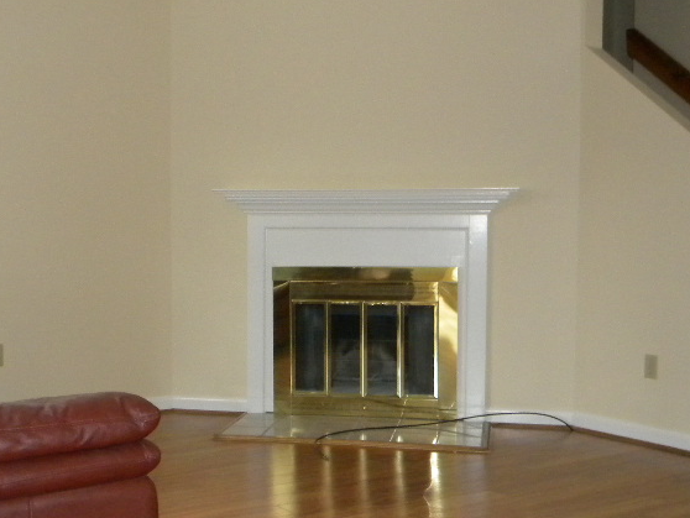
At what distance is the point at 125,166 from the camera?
5.36 meters

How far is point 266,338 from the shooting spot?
547cm

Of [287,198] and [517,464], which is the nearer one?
[517,464]

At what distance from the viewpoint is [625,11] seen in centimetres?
609

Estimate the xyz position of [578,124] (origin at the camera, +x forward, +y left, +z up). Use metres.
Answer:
(5.23, -1.13, 0.66)

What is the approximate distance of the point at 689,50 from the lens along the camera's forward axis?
582 cm

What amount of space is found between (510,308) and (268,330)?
123cm

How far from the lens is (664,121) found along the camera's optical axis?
16.0ft

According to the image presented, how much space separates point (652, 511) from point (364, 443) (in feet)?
4.57

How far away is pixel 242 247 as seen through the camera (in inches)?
216

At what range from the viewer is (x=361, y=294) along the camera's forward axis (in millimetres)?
5394

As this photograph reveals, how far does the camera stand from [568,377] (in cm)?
530

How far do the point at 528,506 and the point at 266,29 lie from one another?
2.80 metres

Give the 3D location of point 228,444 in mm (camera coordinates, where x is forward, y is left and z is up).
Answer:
(4835, 540, -858)

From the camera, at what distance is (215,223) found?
551 cm

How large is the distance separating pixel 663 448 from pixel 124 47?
10.7 ft

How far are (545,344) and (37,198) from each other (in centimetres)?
261

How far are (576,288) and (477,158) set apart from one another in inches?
31.7

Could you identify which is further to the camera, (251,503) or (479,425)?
(479,425)

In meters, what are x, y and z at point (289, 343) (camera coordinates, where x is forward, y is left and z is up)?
(5.48, 0.29, -0.44)

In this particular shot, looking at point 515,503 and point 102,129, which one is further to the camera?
point 102,129
